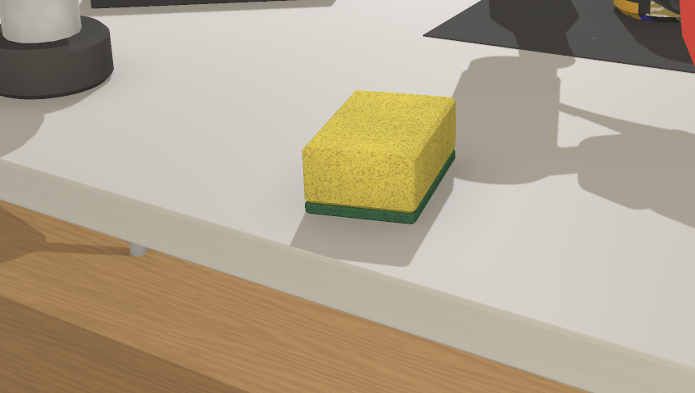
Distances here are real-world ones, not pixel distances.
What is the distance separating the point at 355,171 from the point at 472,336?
0.117 metres

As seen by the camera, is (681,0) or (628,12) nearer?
(681,0)

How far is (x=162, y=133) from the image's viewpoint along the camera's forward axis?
80.5cm

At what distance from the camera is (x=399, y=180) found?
663 mm

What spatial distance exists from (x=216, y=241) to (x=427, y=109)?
0.140 meters

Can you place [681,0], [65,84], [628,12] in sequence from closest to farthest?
[681,0], [65,84], [628,12]

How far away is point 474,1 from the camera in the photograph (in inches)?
41.52

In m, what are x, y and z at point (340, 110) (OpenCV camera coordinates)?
(-0.004, -0.049, 0.723)

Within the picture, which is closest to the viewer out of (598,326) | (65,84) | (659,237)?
(598,326)

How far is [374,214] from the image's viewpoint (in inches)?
26.60

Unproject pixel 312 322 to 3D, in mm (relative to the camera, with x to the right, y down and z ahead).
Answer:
(-53, 194, 1967)

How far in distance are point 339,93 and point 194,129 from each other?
0.108 metres

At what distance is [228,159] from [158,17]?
316mm

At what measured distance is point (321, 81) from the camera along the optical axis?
0.885m

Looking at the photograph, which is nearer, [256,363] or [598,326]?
[598,326]

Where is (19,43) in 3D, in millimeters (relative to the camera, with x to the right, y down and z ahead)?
(-222, -103, 869)

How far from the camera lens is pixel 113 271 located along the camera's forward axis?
7.041 feet

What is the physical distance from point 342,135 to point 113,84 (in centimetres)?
26.4

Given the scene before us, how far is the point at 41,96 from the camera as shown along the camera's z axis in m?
0.866

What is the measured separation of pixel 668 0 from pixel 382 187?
220 mm

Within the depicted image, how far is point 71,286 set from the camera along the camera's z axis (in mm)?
2100

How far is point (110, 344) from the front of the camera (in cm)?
192.9

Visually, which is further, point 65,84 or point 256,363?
point 256,363
